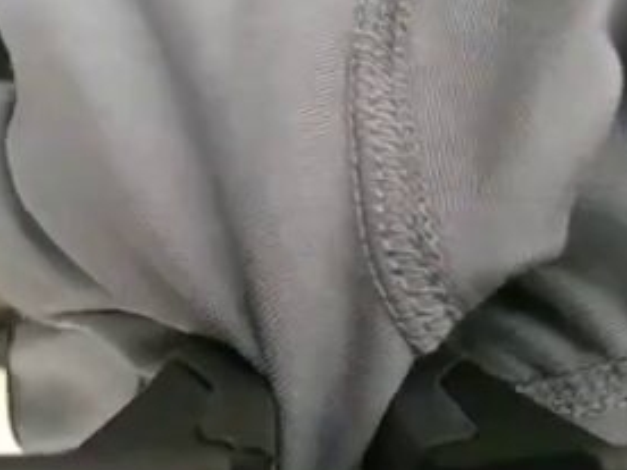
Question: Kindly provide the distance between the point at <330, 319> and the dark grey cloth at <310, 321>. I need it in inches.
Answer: 0.1 inches

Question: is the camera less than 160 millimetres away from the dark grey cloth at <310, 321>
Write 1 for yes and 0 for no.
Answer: 1

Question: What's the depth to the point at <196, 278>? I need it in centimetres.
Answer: 8.5 centimetres

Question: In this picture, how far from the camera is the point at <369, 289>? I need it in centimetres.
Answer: 8.3 centimetres

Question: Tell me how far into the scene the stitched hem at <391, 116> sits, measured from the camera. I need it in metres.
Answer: 0.083 metres

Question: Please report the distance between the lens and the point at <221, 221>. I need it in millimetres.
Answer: 86 millimetres

